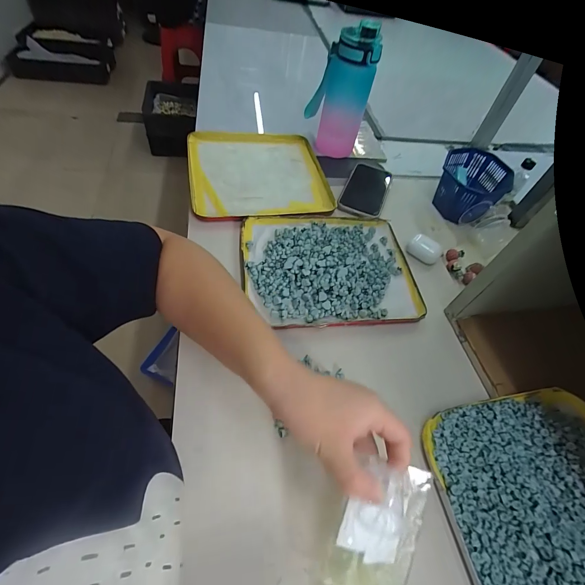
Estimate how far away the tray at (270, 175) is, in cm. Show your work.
Opposite edges: (188, 184), (325, 175)
Physical size across the line of sight: about 25.1 cm
Apparent size = sqrt((325 - 188)^2 + (184 - 175)^2) = 137 px
Focal length: about 310 px
Depth = focal length * physical size / apparent size = 310 * 25.1 / 137 = 56.8 cm
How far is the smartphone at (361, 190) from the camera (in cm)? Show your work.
Opposite edges: (373, 166), (356, 215)
Physical size across the line of sight: about 9.6 cm
Apparent size = sqrt((373 - 356)^2 + (215 - 166)^2) = 52 px
Depth = focal length * physical size / apparent size = 310 * 9.6 / 52 = 57.2 cm
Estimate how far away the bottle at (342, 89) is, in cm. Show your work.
Opposite edges: (362, 19), (320, 154)
Physical size across the line of sight: about 26.9 cm
Apparent size = sqrt((362 - 320)^2 + (154 - 19)^2) = 141 px
Depth = focal length * physical size / apparent size = 310 * 26.9 / 141 = 59.1 cm
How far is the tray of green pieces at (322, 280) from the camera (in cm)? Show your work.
Opposite edges: (243, 282), (412, 274)
Physical size across the line of sight: about 24.9 cm
Apparent size = sqrt((412 - 243)^2 + (282 - 274)^2) = 169 px
Depth = focal length * physical size / apparent size = 310 * 24.9 / 169 = 45.7 cm
